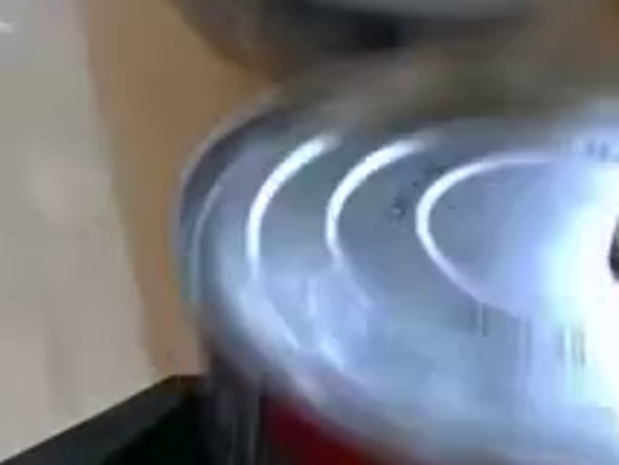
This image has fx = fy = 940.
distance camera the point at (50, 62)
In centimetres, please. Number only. 32.9
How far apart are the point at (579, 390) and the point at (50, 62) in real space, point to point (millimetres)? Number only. 280
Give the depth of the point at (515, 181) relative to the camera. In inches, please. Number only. 3.6
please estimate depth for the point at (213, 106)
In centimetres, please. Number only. 15.8
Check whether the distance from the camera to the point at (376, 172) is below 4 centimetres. no
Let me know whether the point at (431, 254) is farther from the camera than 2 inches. yes
